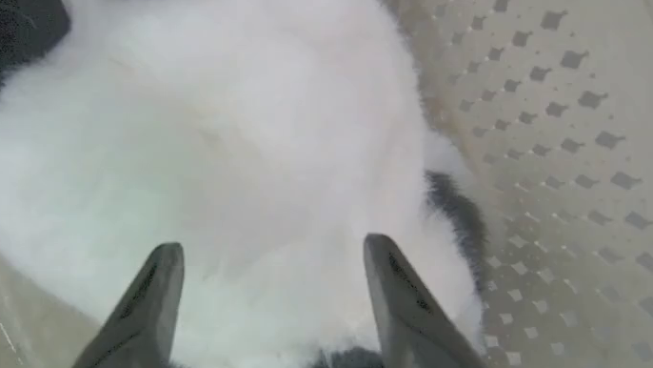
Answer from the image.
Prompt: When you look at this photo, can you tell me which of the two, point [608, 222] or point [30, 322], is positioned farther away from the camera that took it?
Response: point [30, 322]

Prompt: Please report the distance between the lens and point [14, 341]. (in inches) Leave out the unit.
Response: 8.7

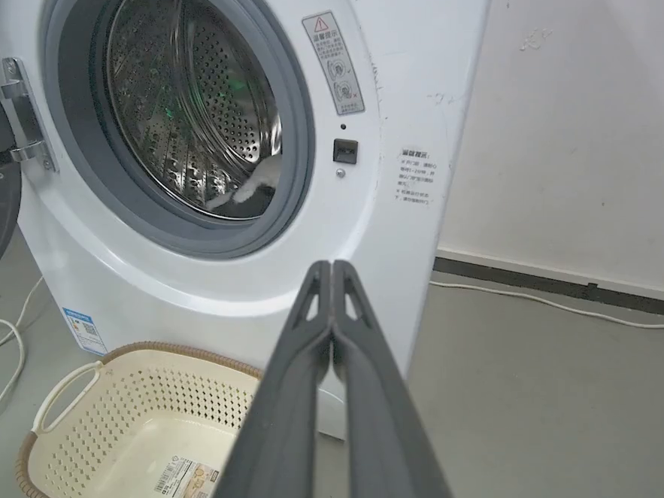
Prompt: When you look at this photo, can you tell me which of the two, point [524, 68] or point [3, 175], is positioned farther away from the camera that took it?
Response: point [524, 68]

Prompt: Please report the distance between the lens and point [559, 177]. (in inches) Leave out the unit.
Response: 31.0

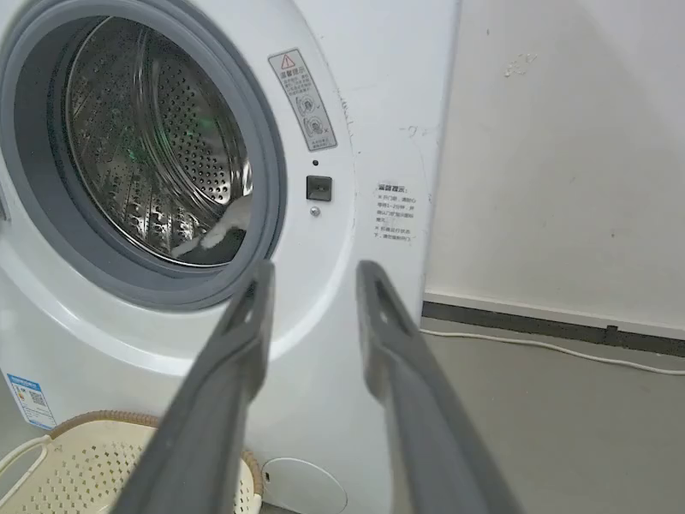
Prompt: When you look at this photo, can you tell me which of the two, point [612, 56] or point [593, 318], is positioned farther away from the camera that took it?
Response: point [593, 318]

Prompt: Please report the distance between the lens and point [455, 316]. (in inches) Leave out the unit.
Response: 39.5

